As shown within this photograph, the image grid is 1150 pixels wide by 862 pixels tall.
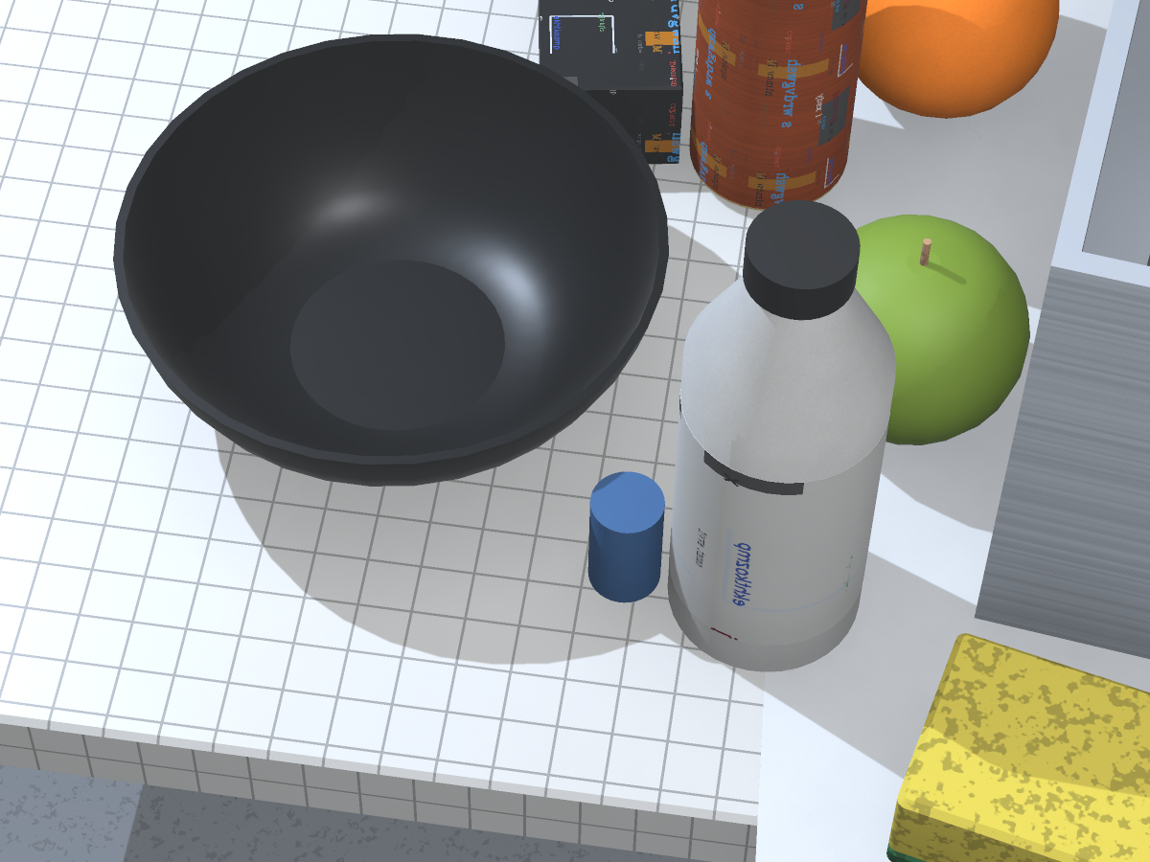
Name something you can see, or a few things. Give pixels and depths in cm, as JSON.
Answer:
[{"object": "bowl", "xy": [391, 257], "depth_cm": 101.5}]

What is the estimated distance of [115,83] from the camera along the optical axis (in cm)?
106.4

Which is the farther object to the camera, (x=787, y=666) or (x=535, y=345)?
(x=535, y=345)

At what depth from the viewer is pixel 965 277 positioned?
936 millimetres

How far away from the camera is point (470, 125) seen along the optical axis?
39.87 inches

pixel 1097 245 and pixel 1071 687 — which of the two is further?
pixel 1097 245

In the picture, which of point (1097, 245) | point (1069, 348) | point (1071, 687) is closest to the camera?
point (1069, 348)

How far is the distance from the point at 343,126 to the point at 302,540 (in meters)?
0.145

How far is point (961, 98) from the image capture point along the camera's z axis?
1023 mm

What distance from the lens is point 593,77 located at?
1.016 metres

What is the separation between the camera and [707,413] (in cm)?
84.2

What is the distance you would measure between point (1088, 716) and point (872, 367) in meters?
0.126

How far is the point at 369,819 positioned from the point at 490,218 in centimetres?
62.9

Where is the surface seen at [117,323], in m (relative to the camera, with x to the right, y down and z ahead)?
(-0.147, -0.035, 1.004)

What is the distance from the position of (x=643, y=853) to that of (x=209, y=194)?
2.170 feet

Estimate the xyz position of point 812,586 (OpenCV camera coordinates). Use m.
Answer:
(0.068, 0.045, 0.895)

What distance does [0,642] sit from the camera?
93.3 cm

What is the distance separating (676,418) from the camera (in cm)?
98.4
